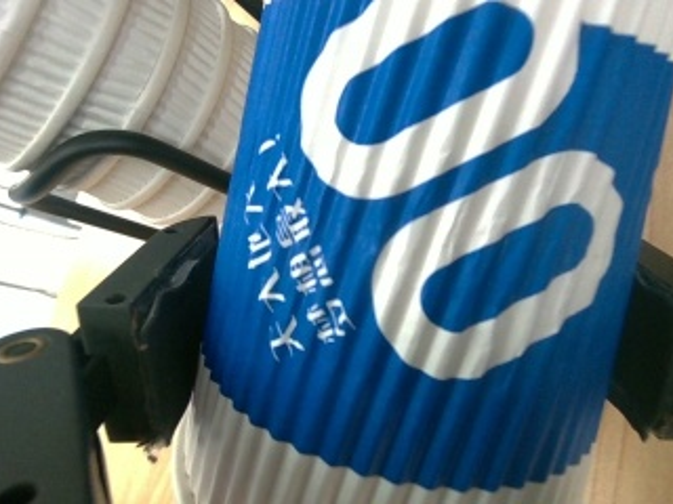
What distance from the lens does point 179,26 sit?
0.417ft

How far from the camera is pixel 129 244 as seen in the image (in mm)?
389

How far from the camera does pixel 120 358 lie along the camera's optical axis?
0.062 metres

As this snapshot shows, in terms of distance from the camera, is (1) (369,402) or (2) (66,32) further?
(2) (66,32)

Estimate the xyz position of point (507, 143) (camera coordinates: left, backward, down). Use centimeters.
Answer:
(-1.8, -4.8, -1.2)

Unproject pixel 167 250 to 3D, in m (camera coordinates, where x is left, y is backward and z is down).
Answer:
(0.029, -0.079, 0.000)

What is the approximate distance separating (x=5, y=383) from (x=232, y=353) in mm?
26

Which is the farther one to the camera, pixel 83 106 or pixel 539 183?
pixel 83 106

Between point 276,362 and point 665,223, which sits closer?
point 276,362

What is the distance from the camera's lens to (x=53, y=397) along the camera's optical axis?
0.053 meters

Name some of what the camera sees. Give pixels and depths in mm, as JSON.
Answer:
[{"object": "cup", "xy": [442, 253], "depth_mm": 51}]

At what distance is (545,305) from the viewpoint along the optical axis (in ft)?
0.173

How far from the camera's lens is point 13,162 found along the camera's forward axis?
12.8 cm

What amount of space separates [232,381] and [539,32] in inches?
2.24

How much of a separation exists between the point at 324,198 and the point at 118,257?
1.274ft

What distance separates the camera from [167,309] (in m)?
0.068

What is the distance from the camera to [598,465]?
0.130 m

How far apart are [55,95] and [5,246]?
2472mm
